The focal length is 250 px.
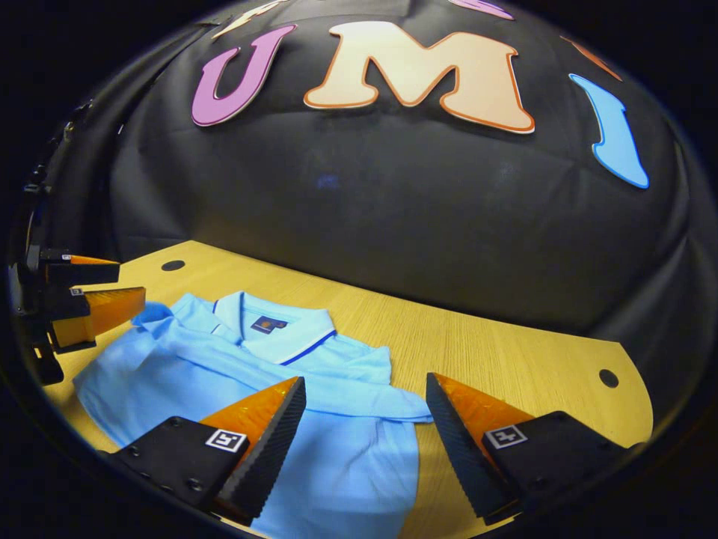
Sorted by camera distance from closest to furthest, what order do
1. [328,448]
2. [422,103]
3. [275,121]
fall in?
[328,448], [422,103], [275,121]

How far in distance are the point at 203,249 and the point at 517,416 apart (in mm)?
670

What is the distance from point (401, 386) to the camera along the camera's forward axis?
21.8 cm

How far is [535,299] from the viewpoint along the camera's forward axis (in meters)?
0.339

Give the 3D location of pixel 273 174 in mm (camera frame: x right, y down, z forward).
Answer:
(-155, -195, 378)

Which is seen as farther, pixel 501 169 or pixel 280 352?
pixel 501 169

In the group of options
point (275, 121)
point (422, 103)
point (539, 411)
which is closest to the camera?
point (539, 411)

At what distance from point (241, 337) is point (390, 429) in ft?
0.664

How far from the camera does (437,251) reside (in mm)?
364

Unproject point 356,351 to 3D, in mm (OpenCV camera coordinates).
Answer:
(-4, 111, 271)

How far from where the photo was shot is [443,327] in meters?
0.332

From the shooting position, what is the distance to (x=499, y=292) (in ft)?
1.174

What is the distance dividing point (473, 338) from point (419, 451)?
21.2 cm

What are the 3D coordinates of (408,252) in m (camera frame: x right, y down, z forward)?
(0.080, -0.031, 0.380)

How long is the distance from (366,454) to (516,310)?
1.220ft

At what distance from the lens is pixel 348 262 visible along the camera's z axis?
0.420 m

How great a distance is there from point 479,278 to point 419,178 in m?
0.208

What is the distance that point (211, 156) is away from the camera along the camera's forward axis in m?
0.380

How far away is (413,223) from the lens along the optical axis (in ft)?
1.172

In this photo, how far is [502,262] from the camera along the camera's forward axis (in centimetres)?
33.7

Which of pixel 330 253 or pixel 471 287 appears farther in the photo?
pixel 330 253

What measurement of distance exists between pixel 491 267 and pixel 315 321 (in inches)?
11.37

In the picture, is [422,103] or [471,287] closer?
[422,103]
